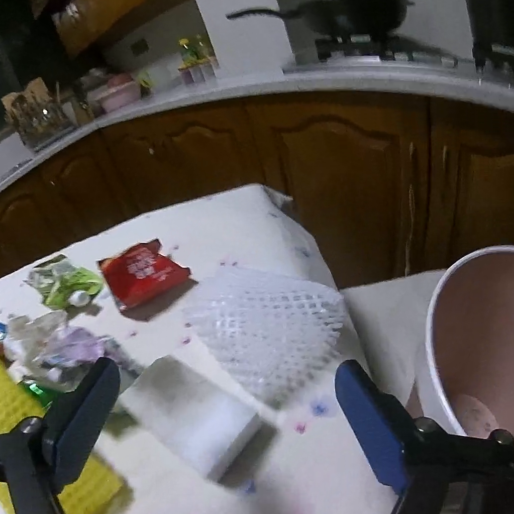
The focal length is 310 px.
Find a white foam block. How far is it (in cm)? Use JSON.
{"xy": [194, 410], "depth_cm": 17.0}
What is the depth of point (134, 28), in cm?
131.8
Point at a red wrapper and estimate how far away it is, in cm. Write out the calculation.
Position in the image: (144, 280)
Edge pixels: (109, 289), (171, 258)
Size in pixels = √((171 - 109)² + (289 - 258)²) = 69 px
Actual size ≈ 6.7 cm
Depth = focal length × actual size / size in pixels = 310 × 6.7 / 69 = 30.1 cm
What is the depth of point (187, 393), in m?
0.178
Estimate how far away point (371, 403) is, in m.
0.081
